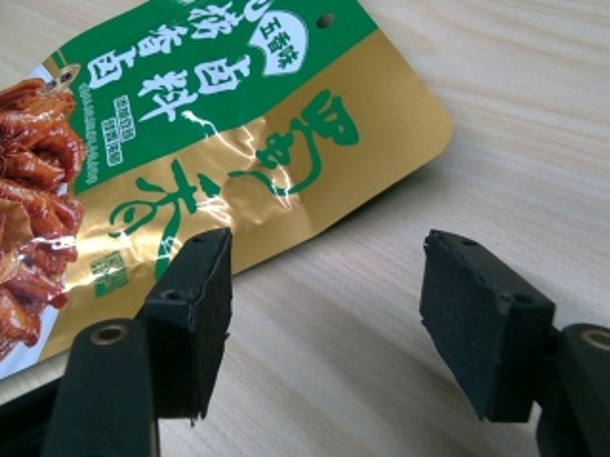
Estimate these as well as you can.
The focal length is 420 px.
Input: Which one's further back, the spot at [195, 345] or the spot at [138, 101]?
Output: the spot at [138, 101]
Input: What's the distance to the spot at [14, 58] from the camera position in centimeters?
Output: 23.8 centimetres
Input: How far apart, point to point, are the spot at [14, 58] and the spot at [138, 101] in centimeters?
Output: 12.8 centimetres
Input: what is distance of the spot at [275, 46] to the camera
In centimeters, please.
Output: 17.2 centimetres
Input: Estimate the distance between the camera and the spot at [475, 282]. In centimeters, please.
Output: 7.6 centimetres
